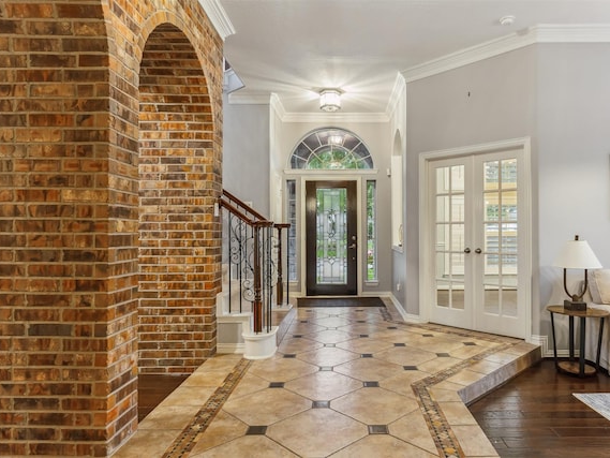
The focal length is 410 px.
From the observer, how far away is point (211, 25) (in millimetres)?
3504

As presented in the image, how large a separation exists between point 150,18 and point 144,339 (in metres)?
2.37

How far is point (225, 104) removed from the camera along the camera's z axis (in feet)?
19.7

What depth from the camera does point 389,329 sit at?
14.8 feet

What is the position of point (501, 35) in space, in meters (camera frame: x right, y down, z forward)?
(1.92, -1.88, 3.99)

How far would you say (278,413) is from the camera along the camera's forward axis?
2.49 meters

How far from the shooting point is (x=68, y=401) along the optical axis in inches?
77.5

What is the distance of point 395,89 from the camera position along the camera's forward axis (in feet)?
18.1

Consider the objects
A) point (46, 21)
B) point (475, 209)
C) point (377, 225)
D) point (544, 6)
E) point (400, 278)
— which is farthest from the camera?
point (377, 225)

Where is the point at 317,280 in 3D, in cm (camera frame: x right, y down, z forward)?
(22, 86, 688)

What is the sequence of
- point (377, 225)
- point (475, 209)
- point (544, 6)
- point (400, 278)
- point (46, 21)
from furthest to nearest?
1. point (377, 225)
2. point (400, 278)
3. point (475, 209)
4. point (544, 6)
5. point (46, 21)

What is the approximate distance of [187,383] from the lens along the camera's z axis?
2.94 meters

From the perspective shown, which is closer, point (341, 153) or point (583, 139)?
point (583, 139)

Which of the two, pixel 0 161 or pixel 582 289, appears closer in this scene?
pixel 0 161

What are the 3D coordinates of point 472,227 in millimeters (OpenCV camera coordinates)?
(1798, -11, 4393)

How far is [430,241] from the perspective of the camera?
475cm

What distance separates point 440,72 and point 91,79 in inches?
151

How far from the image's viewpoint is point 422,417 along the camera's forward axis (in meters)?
2.41

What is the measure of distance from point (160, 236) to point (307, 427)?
1.90m

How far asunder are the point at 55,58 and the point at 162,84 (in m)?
1.37

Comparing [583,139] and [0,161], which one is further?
[583,139]

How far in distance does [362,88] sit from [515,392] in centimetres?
405

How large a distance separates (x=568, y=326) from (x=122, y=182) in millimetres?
3970
